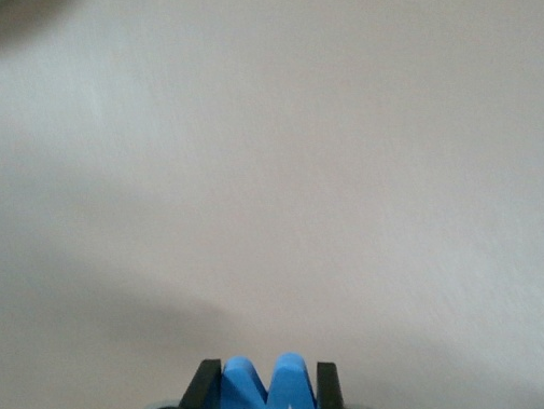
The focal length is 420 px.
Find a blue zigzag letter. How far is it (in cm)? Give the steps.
Location: (243, 394)
Opposite edges: (221, 400), (312, 394)
Apparent size = sqrt((312 - 221)^2 + (400 - 394)^2) = 91 px
Actual size ≈ 3.2 cm
Distance = focal length * actual size / apparent size = 420 * 3.2 / 91 = 14.8 cm
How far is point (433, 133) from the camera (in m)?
0.248
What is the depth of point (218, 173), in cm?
24.0
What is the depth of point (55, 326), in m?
0.235
